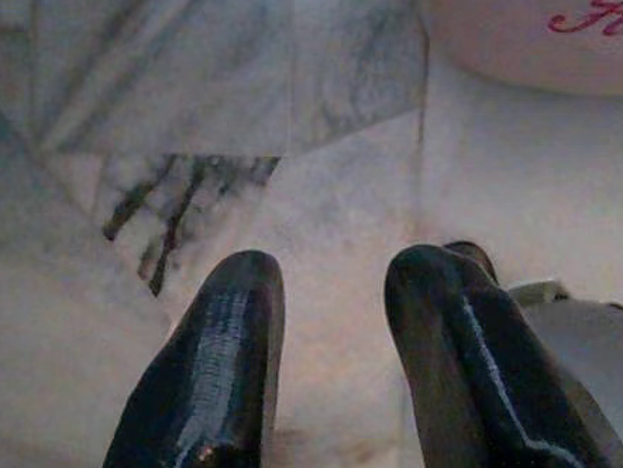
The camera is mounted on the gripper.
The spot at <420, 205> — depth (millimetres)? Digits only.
621
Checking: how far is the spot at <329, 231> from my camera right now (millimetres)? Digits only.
628
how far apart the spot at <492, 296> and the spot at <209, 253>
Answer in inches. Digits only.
22.8
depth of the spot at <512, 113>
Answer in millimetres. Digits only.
612
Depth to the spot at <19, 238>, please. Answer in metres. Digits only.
0.655
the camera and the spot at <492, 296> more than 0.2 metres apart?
No
